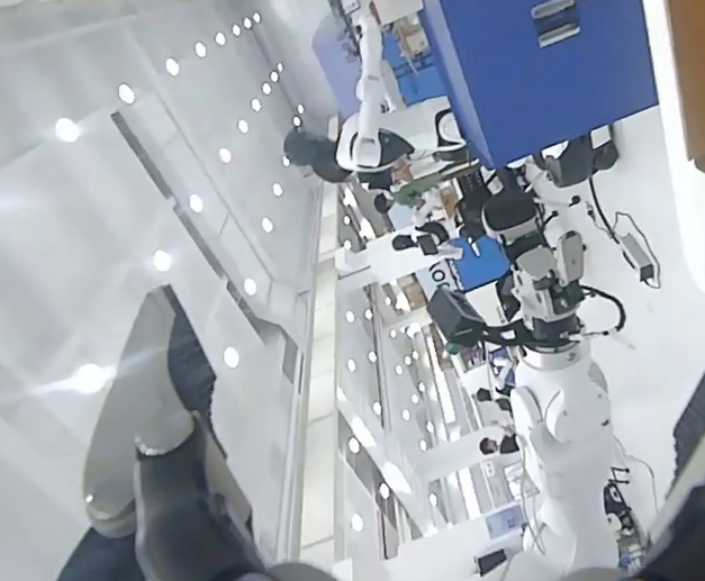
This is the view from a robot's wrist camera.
I need to know if the spot at pixel <24, 52> is closer than 11 feet to the camera.
=> no
Let me check the distance from the spot at pixel <300, 416> to the spot at pixel <111, 237>. I need it in feet.
=> 8.8 feet
The spot at pixel <47, 108>: less than 8.5 feet from camera?
=> no
What's the camera's distance to the spot at pixel <111, 237>? I need it in feet.
=> 17.5 feet
Which one's nearer, the spot at pixel <16, 265> or the spot at pixel <300, 416>?
=> the spot at pixel <16, 265>
